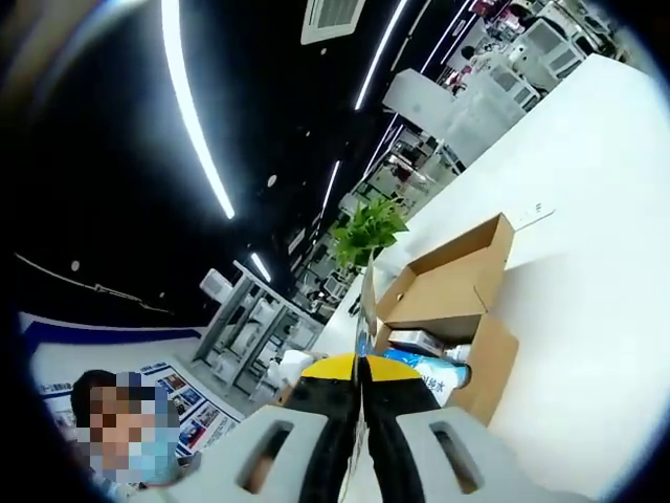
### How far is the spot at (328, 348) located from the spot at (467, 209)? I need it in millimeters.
853

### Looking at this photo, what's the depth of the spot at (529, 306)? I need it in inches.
7.1

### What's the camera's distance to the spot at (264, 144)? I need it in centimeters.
247.2

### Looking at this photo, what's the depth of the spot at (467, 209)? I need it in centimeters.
51.3

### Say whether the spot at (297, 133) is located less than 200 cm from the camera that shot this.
No.

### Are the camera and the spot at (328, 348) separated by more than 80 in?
No.

